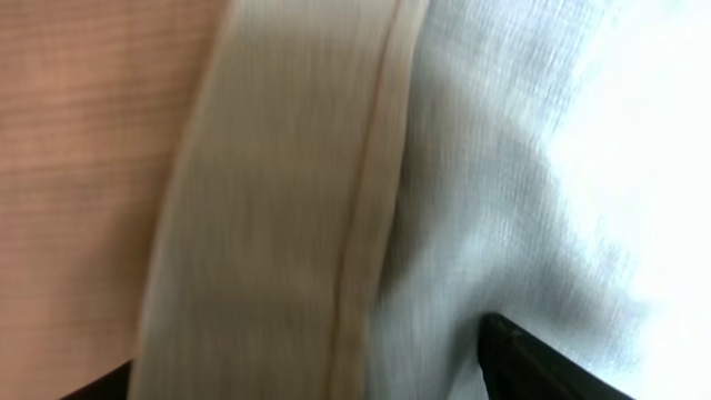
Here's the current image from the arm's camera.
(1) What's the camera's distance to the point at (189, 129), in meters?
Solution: 0.089 meters
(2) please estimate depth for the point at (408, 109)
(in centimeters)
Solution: 9.3 centimeters
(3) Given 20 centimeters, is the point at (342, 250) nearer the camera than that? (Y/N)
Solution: Y
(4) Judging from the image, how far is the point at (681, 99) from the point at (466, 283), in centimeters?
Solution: 7.0 centimeters
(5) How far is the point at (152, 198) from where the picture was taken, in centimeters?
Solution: 9.2 centimeters
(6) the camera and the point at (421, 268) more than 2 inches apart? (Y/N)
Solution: Y
